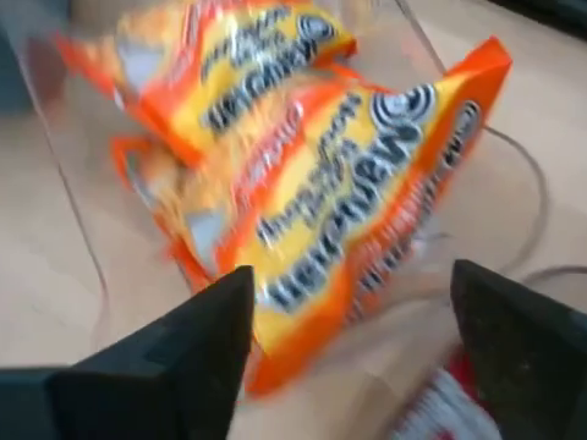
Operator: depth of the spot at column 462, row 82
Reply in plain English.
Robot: In camera coordinates, the spot at column 462, row 82 has a depth of 5.2 inches.
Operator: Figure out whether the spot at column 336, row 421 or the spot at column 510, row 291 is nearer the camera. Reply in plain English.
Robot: Of the spot at column 510, row 291 and the spot at column 336, row 421, nearest the camera position is the spot at column 510, row 291.
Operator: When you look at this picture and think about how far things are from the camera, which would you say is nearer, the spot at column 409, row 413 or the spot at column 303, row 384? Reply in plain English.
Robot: Looking at the spot at column 409, row 413 and the spot at column 303, row 384, what sits nearer the lens is the spot at column 409, row 413.
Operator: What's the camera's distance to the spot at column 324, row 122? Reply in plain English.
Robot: From the lens, the spot at column 324, row 122 is about 6.1 inches away.
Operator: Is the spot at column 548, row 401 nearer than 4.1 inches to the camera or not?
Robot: yes
